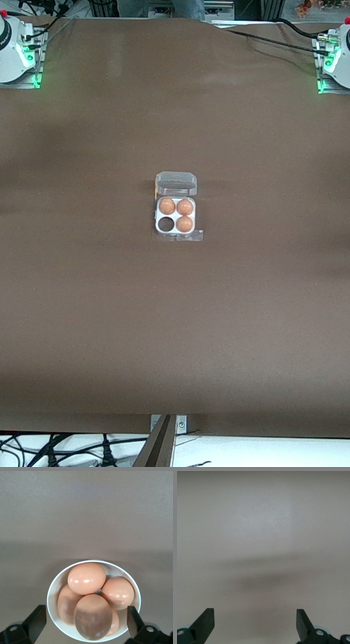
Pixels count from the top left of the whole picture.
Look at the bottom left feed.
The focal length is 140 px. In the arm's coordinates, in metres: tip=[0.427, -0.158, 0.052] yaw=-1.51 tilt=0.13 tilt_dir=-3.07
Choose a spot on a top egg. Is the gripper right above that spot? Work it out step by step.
Top egg: at (92, 616)
Where the gripper would land: (87, 608)
Gap right in the image ≈ 0.006 m
Gap up in the image ≈ 0.002 m
Image right, in the arm's axes = (cos(yaw), sin(yaw)) = (cos(-1.51), sin(-1.51)) = (0.061, -0.998)
Image up, in the arm's axes = (-sin(yaw), cos(yaw)) = (0.998, 0.061)
Move = gap right × image right + gap up × image up = 0.006 × (0.061, -0.998) + 0.002 × (0.998, 0.061) = (0.002, -0.006) m
Goal = tip + move = (0.427, -0.158) + (0.002, -0.006) = (0.429, -0.164) m
Distance to move = √(0.002² + (-0.006)²) = 0.006 m
Lined up (within 0.02 m)? 0.006 < 0.02, so yes
